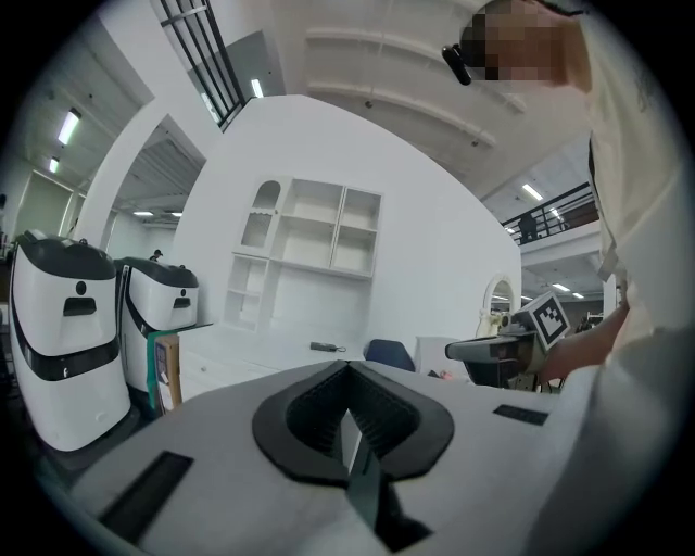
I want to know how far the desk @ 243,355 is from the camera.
~64 cm
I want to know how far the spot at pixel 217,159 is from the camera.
~134 cm
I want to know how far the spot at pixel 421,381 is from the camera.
~7 cm
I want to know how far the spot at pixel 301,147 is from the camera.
~140 cm
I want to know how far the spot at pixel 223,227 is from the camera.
~126 cm
